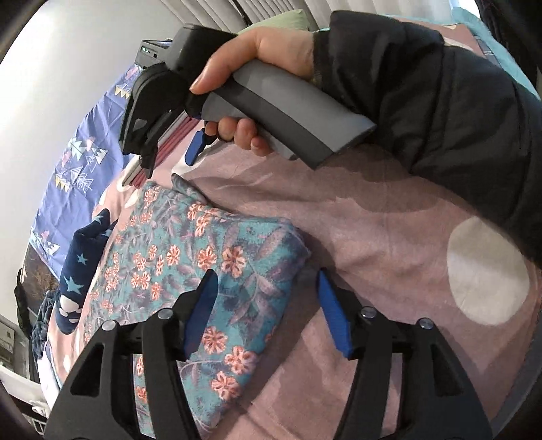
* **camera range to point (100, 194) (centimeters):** 79.0
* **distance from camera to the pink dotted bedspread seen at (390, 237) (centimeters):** 10.3
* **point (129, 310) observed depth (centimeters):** 18.5
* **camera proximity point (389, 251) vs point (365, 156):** point (389, 251)
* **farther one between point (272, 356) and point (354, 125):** point (272, 356)
